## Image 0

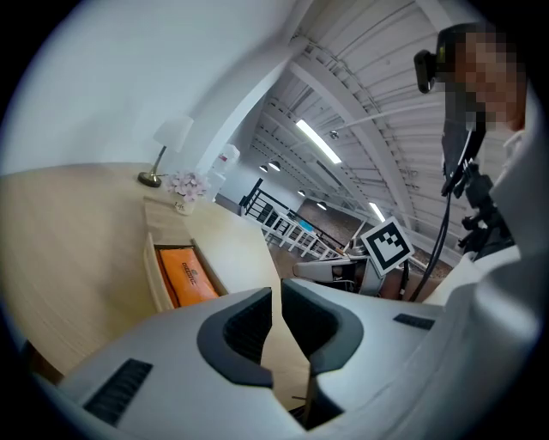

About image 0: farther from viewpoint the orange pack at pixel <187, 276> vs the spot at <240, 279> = The spot at <240, 279>
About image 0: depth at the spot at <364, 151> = 87.1 inches
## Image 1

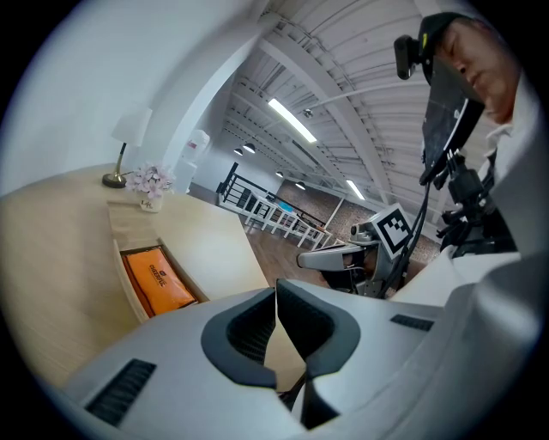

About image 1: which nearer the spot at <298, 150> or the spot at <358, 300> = The spot at <358, 300>
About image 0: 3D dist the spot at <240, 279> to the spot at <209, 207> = 21.0 inches
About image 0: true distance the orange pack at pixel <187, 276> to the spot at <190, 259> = 1.8 inches
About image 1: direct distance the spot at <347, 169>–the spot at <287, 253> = 117.6 inches
